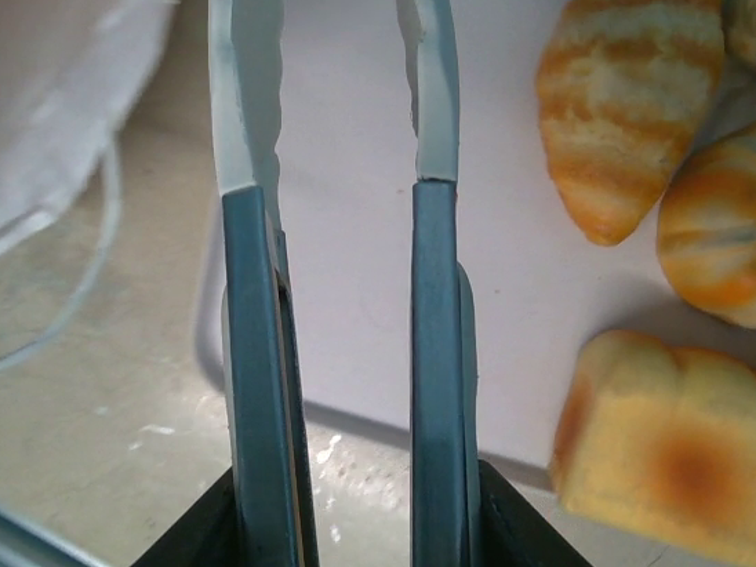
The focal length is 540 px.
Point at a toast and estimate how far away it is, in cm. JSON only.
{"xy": [676, 453], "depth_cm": 20.7}
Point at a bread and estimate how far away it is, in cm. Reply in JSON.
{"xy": [628, 101], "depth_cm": 20.8}
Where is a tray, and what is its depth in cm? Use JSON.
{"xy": [518, 294], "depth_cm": 26.2}
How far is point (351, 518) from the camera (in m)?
0.293
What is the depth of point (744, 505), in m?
0.204
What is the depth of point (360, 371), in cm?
28.2
